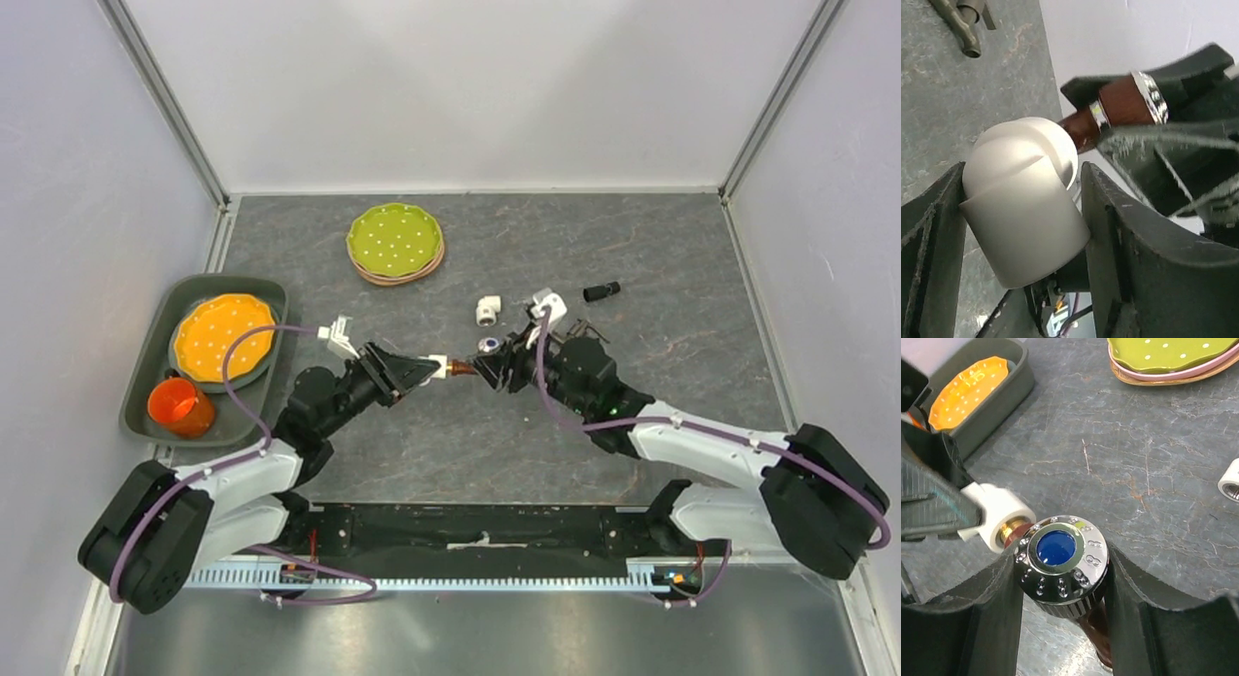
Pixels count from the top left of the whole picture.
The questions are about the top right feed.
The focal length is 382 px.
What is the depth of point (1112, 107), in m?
0.199
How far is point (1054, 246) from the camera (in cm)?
11.4
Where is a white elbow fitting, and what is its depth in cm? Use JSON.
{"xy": [1024, 207], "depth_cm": 11.4}
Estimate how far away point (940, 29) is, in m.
0.388
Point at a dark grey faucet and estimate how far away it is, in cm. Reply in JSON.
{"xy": [950, 10], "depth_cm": 38.3}
